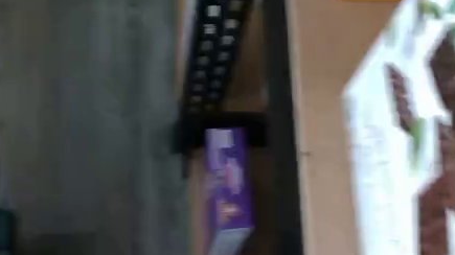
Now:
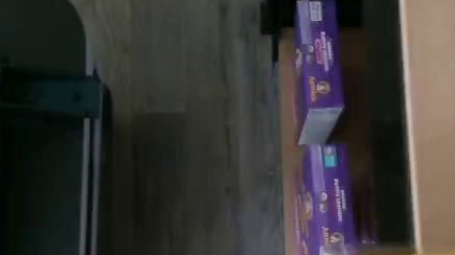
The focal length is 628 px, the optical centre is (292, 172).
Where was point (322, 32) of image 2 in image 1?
[232, 159]
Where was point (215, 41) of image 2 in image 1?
[126, 160]
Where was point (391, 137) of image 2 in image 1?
out of view
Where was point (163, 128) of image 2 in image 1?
[70, 246]
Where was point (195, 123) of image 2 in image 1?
[103, 241]
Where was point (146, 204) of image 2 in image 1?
out of view
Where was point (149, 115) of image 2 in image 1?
[55, 234]
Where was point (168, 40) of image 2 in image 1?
[78, 159]
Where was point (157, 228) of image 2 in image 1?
out of view
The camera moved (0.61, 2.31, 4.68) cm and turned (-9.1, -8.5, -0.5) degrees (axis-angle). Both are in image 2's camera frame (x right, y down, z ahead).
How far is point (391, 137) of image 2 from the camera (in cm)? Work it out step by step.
Match in image 1: out of view, so can't triangulate
Depth ≈ 31.7 cm
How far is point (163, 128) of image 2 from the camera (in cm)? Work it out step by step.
Match in image 1: (70, 246)
Lens distortion: small
Without the rotation = (70, 246) rotated by (9.1, 8.5, 0.5) degrees = (171, 143)
Disparity in y = 143 − 128 = 15 px
Pixels from centre = 143 − 172 = -29 px
Depth = (focal length × move down − pixels from centre × move ahead) ÷ disparity = (628 × 2.31 − (-29) × 4.68) ÷ 15 = (1450.68 − (-135.72)) ÷ 15 = 1586.4 ÷ 15 = 105.8 cm
